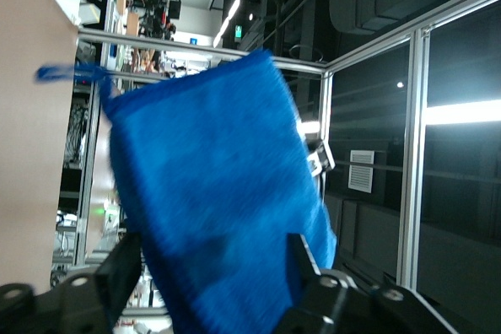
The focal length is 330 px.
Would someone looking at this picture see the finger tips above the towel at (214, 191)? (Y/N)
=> N
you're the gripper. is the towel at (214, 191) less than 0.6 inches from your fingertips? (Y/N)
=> N
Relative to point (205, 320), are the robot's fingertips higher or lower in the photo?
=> higher
